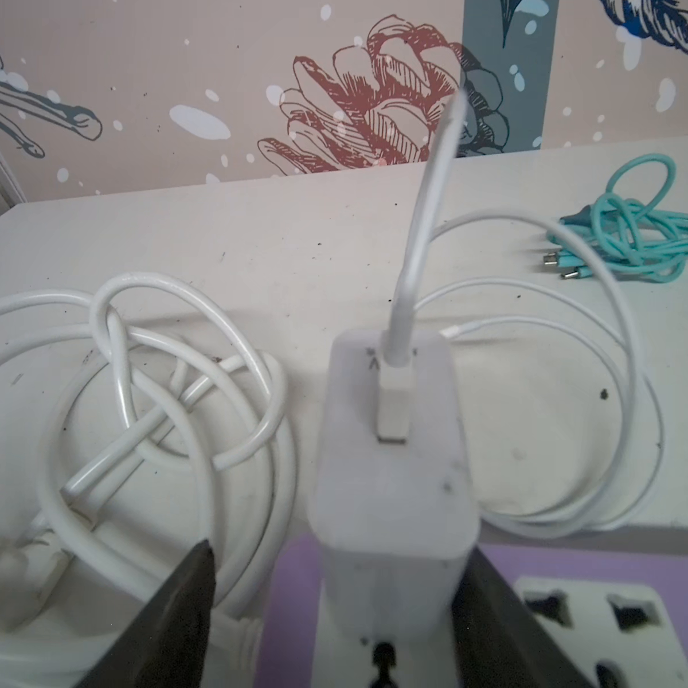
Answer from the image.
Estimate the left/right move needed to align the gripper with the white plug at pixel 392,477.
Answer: Right 0.4 in
